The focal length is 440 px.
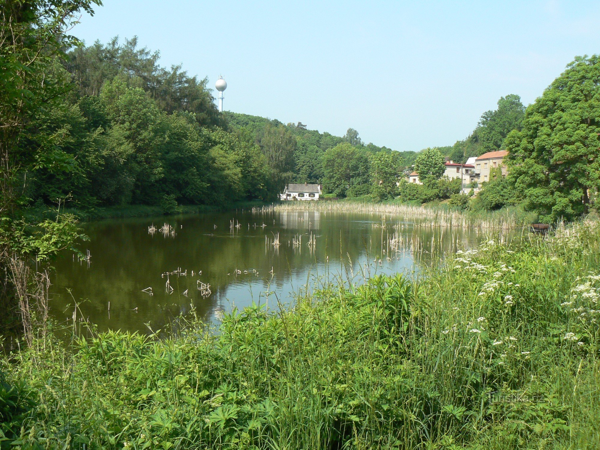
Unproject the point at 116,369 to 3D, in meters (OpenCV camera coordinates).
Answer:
(-1.94, 1.53, 4.62)

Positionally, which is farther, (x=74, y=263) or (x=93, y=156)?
(x=93, y=156)

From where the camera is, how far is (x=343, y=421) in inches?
132

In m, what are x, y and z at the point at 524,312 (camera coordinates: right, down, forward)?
(2.75, 1.07, 5.37)

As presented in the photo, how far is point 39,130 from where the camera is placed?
25.7 metres

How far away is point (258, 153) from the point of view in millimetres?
67812

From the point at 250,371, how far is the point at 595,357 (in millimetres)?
3227

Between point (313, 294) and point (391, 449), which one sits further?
point (313, 294)

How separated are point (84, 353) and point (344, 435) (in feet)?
10.1

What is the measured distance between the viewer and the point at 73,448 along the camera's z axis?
255 cm

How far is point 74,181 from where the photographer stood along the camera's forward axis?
28734 mm

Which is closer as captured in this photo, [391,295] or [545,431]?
[545,431]

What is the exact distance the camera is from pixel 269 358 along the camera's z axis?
4250mm

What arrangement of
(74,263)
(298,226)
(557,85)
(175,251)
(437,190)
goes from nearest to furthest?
(74,263) → (175,251) → (557,85) → (298,226) → (437,190)

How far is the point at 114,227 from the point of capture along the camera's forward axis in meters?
27.9

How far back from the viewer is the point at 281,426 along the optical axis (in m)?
2.89

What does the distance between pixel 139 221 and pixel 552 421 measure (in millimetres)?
32983

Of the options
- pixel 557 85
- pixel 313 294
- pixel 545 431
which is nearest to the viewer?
pixel 545 431

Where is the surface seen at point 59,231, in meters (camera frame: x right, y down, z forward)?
(-4.13, 0.11, 7.53)

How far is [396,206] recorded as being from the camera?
4859 cm

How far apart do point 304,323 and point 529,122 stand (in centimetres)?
2810

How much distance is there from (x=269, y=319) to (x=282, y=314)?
203 centimetres

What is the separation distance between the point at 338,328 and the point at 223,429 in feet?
6.87
